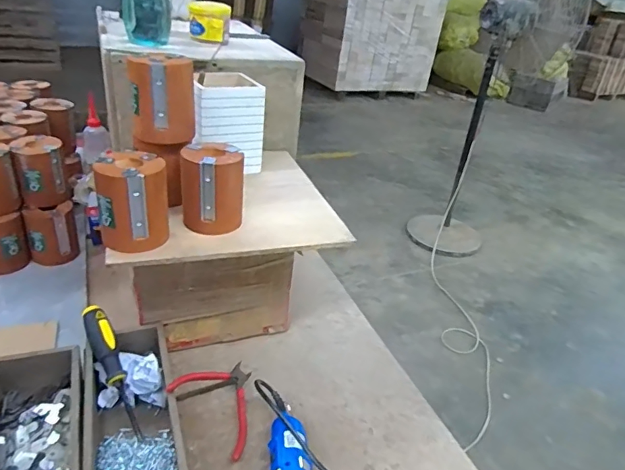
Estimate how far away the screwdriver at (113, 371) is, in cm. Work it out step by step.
Edge pixels: (94, 305), (140, 442)
Real size across the line of sight ≈ 18.5 cm
Size in the image = sqrt((140 - 94)^2 + (442 - 305)^2) = 145 px
Focal length ≈ 470 px
Distance = focal length * real size / size in the image = 470 * 18.5 / 145 = 60.0 cm
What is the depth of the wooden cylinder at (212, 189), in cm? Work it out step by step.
Edge pixels: (212, 143), (212, 235)
Real size across the line of sight ≈ 12.2 cm
Size in the image = 235 - 143 = 92 px
Distance = focal length * real size / size in the image = 470 * 12.2 / 92 = 62.3 cm
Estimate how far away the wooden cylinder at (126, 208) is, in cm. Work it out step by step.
Edge pixels: (130, 150), (130, 253)
Real size across the line of sight ≈ 12.4 cm
Size in the image = 253 - 150 = 103 px
Distance = focal length * real size / size in the image = 470 * 12.4 / 103 = 56.6 cm
